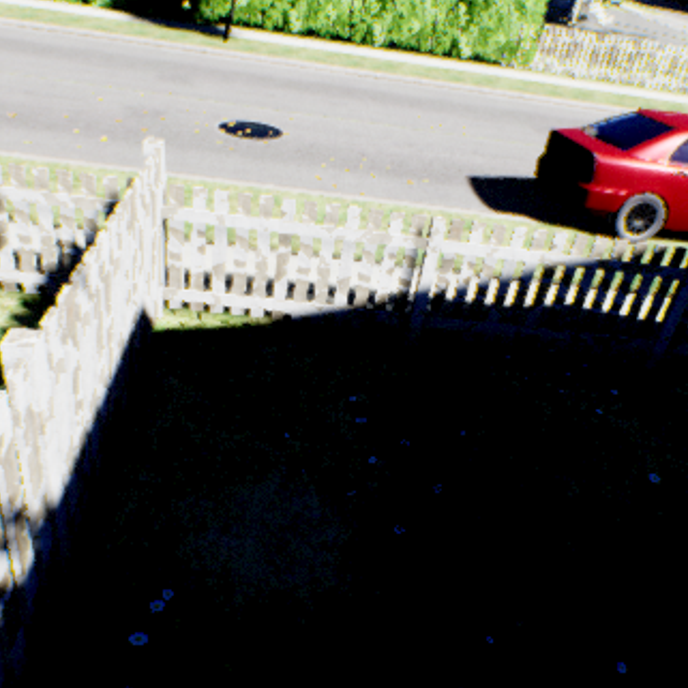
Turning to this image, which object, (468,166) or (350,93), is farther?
(350,93)

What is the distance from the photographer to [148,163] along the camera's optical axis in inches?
213

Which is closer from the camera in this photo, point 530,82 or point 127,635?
point 127,635

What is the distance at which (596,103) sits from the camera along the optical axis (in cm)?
1800

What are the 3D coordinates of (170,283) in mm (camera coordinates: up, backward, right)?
(555, -6469, -1634)

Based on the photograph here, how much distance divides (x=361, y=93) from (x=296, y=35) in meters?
6.53

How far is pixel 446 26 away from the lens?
20262 mm

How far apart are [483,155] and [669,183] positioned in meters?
4.14

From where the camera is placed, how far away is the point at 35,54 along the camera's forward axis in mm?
14408

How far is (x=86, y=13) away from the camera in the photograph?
728 inches

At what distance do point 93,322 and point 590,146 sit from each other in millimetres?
7617

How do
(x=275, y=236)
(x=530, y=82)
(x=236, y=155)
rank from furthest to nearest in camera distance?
(x=530, y=82) > (x=236, y=155) > (x=275, y=236)

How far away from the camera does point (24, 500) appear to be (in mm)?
3232

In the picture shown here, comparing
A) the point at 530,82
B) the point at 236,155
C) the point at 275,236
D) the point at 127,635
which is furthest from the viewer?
the point at 530,82

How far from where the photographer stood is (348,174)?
428 inches

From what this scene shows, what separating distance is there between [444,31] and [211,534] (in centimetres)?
1936

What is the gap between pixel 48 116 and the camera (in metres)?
11.2

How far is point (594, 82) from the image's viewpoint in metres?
20.8

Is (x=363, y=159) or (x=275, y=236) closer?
(x=275, y=236)

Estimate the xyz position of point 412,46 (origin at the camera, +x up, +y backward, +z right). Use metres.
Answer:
(8.84, -20.69, 2.04)

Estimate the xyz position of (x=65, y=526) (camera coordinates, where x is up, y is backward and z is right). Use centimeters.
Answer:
(-106, -396, -162)

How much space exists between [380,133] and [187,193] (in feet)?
17.4

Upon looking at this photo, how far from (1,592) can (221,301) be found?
3.83 meters
